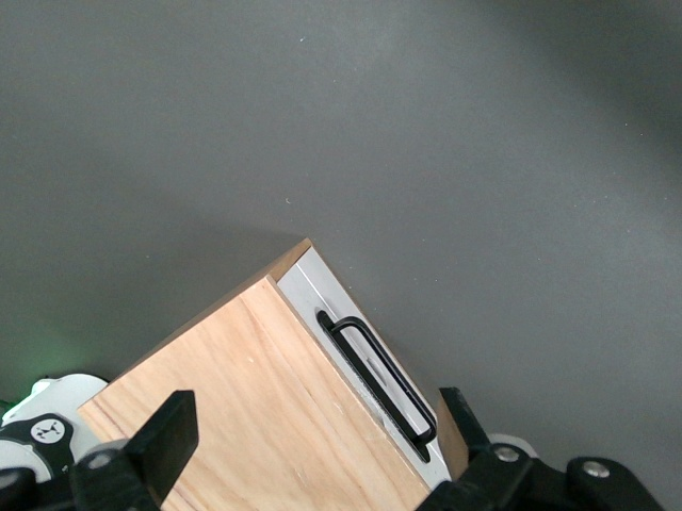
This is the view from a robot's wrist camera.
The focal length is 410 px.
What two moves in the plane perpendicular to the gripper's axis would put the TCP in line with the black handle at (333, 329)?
Left 0.1 in and down 1.2 in
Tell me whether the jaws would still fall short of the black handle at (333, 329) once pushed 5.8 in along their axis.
Yes
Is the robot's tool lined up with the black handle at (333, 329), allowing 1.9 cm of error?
No
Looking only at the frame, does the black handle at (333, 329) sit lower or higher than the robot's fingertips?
Higher
